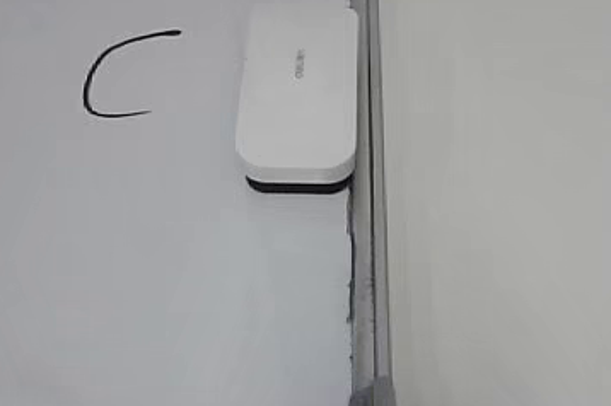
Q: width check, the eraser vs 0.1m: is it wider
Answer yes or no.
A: no
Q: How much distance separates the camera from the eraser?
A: 0.444m
